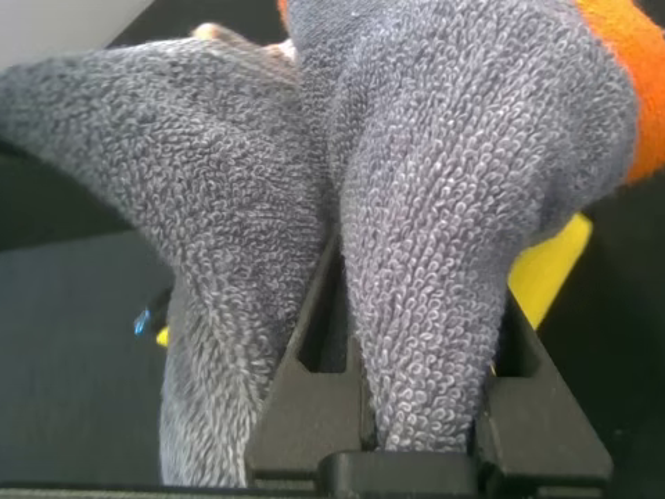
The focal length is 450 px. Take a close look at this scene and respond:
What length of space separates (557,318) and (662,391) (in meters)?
0.048

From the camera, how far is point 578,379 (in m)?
0.181

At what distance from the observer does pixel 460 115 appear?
0.075m

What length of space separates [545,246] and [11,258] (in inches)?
16.87

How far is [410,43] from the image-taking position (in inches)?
3.30

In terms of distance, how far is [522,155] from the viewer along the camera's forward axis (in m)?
0.070

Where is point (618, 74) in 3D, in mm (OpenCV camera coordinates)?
(49, -30, 73)

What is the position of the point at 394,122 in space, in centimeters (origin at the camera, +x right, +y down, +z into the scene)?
(1.1, -2.3, 8.2)

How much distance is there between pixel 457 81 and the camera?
0.254 ft

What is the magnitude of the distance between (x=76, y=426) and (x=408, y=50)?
0.310 metres

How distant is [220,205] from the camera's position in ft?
0.303

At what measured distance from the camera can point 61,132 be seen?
0.309ft

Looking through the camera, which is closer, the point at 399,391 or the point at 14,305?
the point at 399,391

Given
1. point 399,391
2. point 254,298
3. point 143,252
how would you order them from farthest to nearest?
point 143,252 → point 254,298 → point 399,391

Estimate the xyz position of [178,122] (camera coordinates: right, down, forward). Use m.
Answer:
(-0.031, -0.026, 0.093)

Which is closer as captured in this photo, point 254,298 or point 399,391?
point 399,391

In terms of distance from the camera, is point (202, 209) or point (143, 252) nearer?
point (202, 209)

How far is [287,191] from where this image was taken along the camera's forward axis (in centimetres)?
10.0

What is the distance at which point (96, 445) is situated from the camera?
0.279 meters

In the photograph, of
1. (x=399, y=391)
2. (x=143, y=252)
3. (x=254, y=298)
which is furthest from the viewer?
(x=143, y=252)

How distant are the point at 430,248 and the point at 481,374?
0.85 inches

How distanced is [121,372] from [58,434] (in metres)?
0.055

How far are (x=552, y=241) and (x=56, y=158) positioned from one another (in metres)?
0.169
